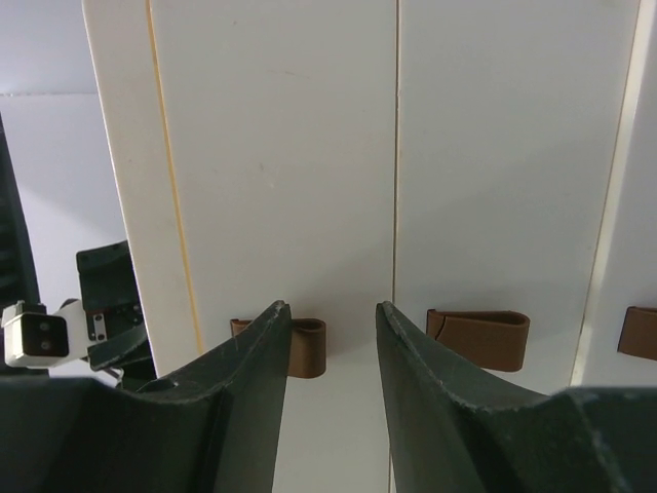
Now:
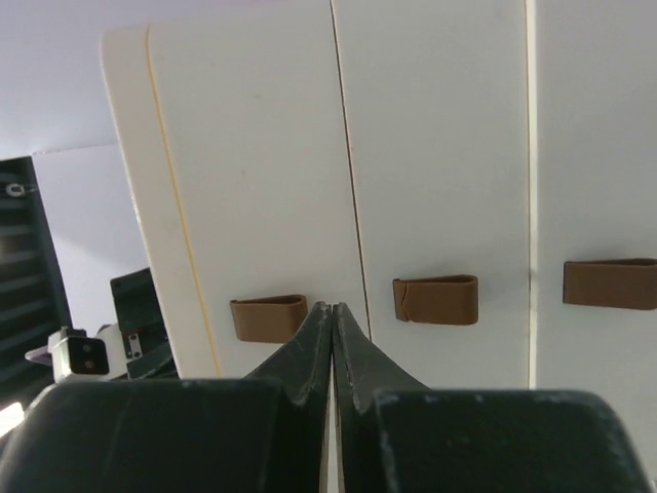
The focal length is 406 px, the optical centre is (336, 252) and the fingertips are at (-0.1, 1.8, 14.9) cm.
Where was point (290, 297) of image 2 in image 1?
[306, 321]
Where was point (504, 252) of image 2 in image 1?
[561, 289]
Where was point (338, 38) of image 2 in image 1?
[401, 11]
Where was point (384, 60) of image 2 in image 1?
[458, 41]
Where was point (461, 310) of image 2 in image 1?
[506, 355]
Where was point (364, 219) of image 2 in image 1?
[404, 237]
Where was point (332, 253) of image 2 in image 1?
[359, 273]
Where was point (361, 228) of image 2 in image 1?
[399, 247]
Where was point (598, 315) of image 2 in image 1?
[654, 368]
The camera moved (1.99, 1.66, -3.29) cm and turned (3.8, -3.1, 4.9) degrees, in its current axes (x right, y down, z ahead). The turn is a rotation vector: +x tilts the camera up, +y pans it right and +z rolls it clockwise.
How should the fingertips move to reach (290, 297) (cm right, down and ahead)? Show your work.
Match in image 1: (306, 321)
Lens distortion: small
Corrected for the turn = (306, 321) rotated by (-3.8, 3.1, -4.9) degrees = (335, 350)
Parallax in y = 350 − 297 = 53 px
Pixels from centre = 350 − 252 = 98 px
Depth = (focal length × move down − pixels from centre × move ahead) ÷ parallax = (406 × 1.66 − 98 × (-3.29)) ÷ 53 = (673.96 − (-322.42)) ÷ 53 = 996.38 ÷ 53 = 18.8 cm
Right of the camera = (x − centre x) × depth ÷ focal length = (290 − 336) × 18.8 ÷ 406 = -2.1 cm
Down from the camera = (y − centre y) × depth ÷ focal length = (297 − 252) × 18.8 ÷ 406 = 2.1 cm
Offset = (right, down, depth) − fingertips = (-2.1, 2.1, 18.8) − (-0.1, 1.8, 14.9) = (-2.0, 0.3, 3.9) cm
Between the fingers? no
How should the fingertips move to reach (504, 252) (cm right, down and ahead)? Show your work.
Match in image 1: (561, 289)
Lens distortion: small
Corrected for the turn = (561, 289) rotated by (-3.8, 3.1, -4.9) degrees = (596, 297)
Parallax in x = 596 − 504 = 92 px
Pixels from centre = 596 − 336 = 260 px
Depth = (focal length × move right − pixels from centre × move ahead) ÷ parallax = (406 × 1.99 − 260 × (-3.29)) ÷ 92 = (807.94 − (-855.4)) ÷ 92 = 1663.34 ÷ 92 = 18.1 cm
Right of the camera = (x − centre x) × depth ÷ focal length = (504 − 336) × 18.1 ÷ 406 = 7.5 cm
Down from the camera = (y − centre y) × depth ÷ focal length = (252 − 252) × 18.1 ÷ 406 = 0.0 cm
Offset = (right, down, depth) − fingertips = (7.5, 0.0, 18.1) − (-0.1, 1.8, 14.9) = (7.6, -1.8, 3.2) cm
Between the fingers? no
